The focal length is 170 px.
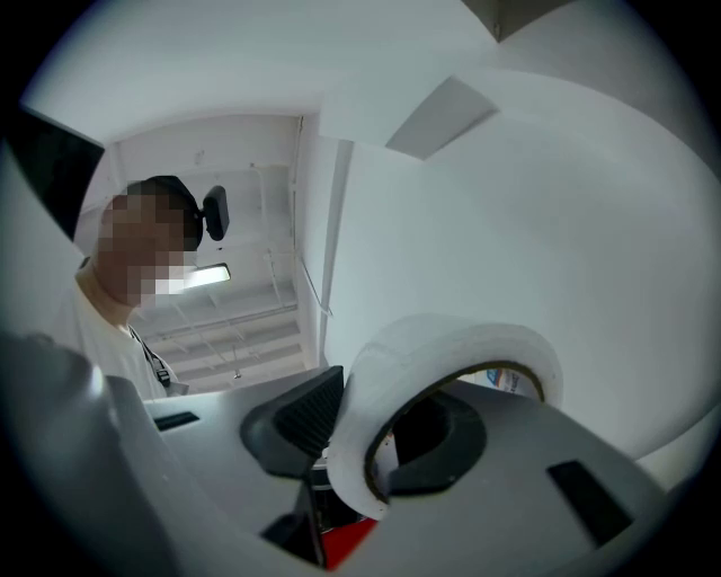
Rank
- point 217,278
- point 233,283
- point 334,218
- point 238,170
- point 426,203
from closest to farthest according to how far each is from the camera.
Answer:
point 426,203, point 334,218, point 238,170, point 217,278, point 233,283

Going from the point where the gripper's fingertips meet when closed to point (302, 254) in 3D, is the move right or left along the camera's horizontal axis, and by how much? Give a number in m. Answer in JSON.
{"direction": "left", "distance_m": 0.635}

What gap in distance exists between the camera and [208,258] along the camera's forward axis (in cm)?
186.6

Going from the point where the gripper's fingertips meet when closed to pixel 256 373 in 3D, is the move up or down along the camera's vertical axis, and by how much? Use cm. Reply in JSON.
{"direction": "down", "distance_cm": 264.9}

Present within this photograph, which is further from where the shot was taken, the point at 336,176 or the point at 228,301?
the point at 228,301

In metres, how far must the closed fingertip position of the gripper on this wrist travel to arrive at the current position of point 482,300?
0.427

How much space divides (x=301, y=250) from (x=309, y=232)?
50.8 centimetres

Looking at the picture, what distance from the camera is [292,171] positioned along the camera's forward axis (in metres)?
1.580

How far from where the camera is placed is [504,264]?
315 mm

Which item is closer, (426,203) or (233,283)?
(426,203)

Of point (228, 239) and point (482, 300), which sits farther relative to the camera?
point (228, 239)

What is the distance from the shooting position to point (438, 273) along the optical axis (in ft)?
1.619

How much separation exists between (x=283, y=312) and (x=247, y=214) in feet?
6.939

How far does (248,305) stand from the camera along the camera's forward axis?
9.451 ft

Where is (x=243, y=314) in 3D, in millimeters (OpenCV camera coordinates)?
(-2215, 566, 2906)

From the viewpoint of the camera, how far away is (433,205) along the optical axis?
0.453 metres

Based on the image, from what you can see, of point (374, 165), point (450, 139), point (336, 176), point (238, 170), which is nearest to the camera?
point (450, 139)

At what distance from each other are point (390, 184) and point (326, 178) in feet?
1.784

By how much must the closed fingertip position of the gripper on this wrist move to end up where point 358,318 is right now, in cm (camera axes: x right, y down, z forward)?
(1.2, 15.6, 96.6)

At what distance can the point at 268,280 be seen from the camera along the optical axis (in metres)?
2.728

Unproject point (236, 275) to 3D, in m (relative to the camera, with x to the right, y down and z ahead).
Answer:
(-1.915, -0.162, 2.325)

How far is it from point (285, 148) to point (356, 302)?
5.675 feet

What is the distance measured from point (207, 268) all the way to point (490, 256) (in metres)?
2.332

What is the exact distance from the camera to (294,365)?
5.121 m

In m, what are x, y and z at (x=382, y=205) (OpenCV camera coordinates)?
(0.101, -0.332, 0.659)

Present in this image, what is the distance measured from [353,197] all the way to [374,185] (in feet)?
0.672

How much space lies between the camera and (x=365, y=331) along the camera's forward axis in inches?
40.75
